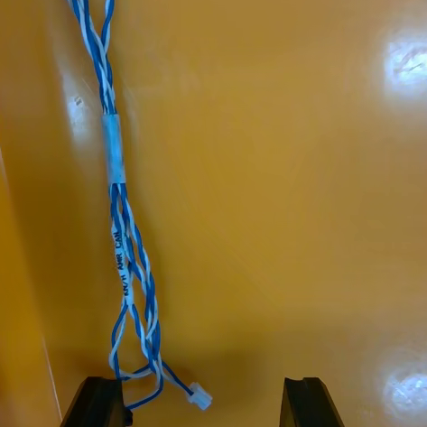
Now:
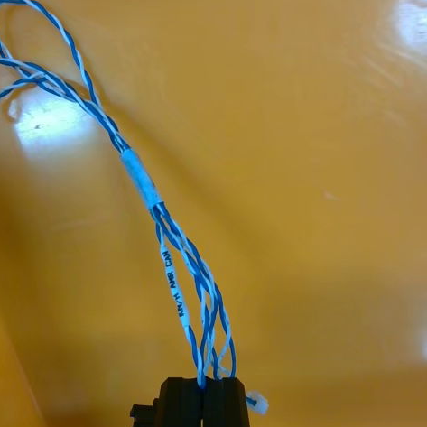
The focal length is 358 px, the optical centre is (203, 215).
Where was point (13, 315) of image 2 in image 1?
[62, 374]
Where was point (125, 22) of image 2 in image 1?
[265, 65]
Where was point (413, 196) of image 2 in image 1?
out of view
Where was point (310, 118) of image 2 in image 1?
out of view
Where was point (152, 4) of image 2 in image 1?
[300, 51]
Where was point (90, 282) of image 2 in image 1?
[165, 345]
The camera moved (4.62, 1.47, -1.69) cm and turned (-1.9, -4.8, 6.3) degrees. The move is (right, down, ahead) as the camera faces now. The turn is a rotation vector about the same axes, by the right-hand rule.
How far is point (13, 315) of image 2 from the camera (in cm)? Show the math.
In image 1: (62, 374)
Lens distortion: small
Corrected for the turn = (62, 374) rotated by (1.9, 4.8, -6.3) degrees = (114, 368)
Shift in x = 114 - 13 = 101 px
Pixels from centre = 114 - 203 = -89 px
Depth = (focal length * move right - pixels from centre * move ahead) / shift = (358 * 4.62 - (-89) * (-1.69)) / 101 = (1653.96 - 150.41) / 101 = 1503.55 / 101 = 14.9 cm
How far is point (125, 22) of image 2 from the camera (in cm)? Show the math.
In image 1: (265, 65)
Lens distortion: small
Corrected for the turn = (265, 65) rotated by (1.9, 4.8, -6.3) degrees = (279, 40)
Shift in x = 279 - 125 = 154 px
Pixels from centre = 279 - 203 = 76 px
Depth = (focal length * move right - pixels from centre * move ahead) / shift = (358 * 4.62 - 76 * (-1.69)) / 154 = (1653.96 - (-128.44)) / 154 = 1782.4 / 154 = 11.6 cm
